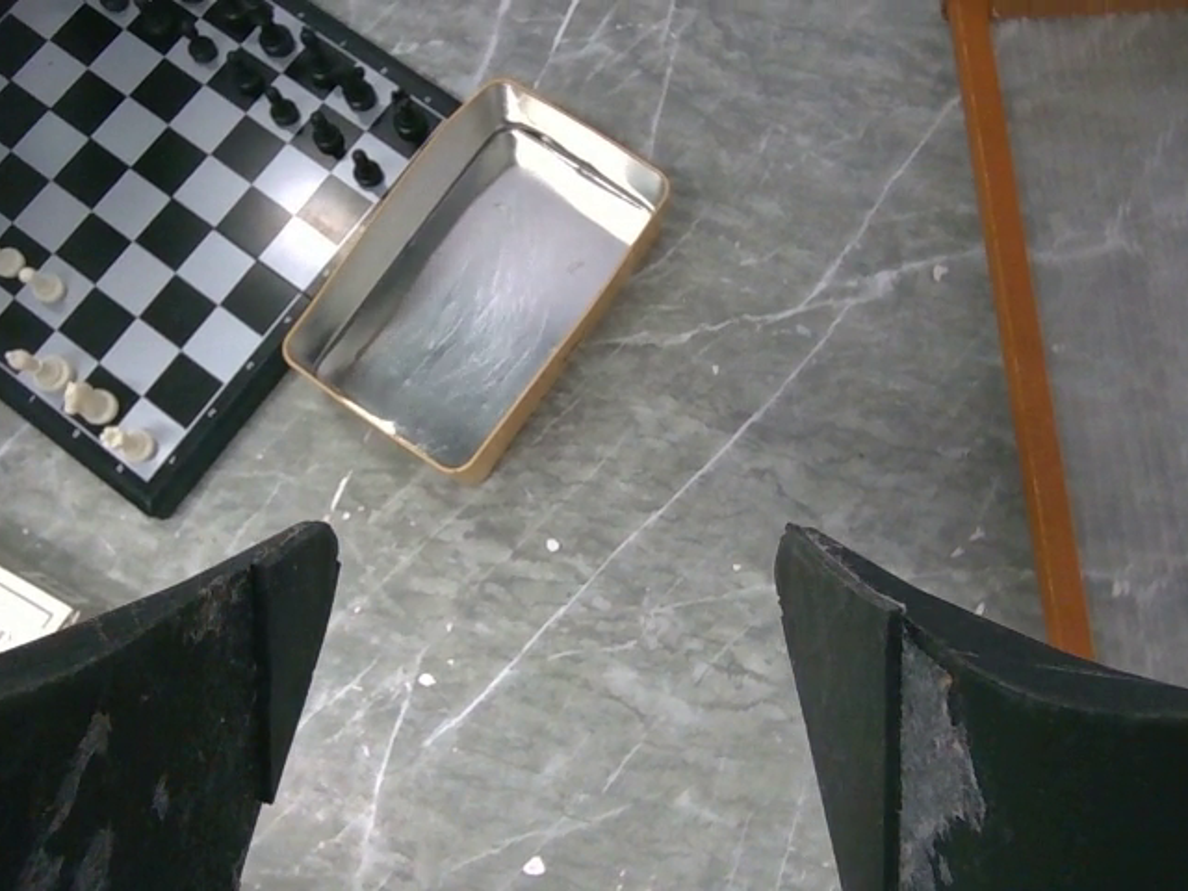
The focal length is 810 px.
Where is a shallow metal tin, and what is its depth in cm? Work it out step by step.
Position in the image: (496, 251)
Opposite edges: (374, 424), (585, 125)
Apparent span = sqrt((585 - 374)^2 + (424 - 125)^2) = 366 px
True span ≈ 19.6 cm
Depth = focal length * true span / apparent span = 810 * 19.6 / 366 = 43.4 cm
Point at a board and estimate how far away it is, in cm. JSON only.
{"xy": [91, 140], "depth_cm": 45.4}
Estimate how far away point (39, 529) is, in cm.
43.1
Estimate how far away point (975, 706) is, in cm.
7.3
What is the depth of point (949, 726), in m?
0.078
